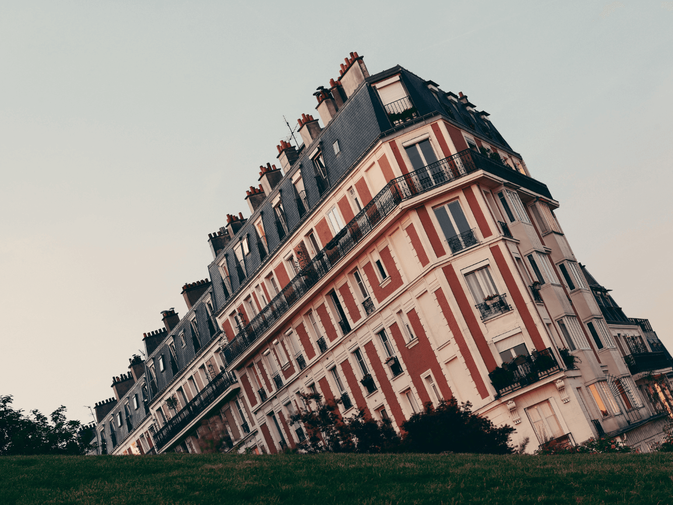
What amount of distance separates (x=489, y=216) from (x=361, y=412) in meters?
9.62

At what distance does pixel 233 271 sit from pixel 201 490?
2900cm

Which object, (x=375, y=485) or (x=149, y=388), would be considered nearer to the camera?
(x=375, y=485)

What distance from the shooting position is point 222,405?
44.9m

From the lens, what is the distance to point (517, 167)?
35.5m

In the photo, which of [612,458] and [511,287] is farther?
[511,287]

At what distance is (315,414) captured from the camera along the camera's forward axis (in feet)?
101

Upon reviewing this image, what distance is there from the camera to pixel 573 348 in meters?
28.0

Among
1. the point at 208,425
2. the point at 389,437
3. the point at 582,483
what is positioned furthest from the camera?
the point at 208,425

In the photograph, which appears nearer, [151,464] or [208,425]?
[151,464]

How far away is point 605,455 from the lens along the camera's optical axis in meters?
18.4

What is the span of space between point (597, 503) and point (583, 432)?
13.9 metres

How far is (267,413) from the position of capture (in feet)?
133

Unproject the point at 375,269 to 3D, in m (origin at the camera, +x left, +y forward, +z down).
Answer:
(-1.79, 31.02, 0.78)

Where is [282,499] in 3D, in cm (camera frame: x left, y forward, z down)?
(107, 1351, 491)

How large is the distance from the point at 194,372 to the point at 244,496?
118 ft

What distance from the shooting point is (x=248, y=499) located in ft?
45.2

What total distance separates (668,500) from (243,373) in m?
32.8

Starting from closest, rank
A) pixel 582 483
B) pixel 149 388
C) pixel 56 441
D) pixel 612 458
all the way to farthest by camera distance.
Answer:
pixel 582 483, pixel 612 458, pixel 56 441, pixel 149 388

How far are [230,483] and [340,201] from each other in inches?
758

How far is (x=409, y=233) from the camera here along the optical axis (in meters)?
29.0

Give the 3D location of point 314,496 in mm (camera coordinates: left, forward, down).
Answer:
(444, 13439, 4823)

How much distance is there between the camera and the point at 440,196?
93.7 feet
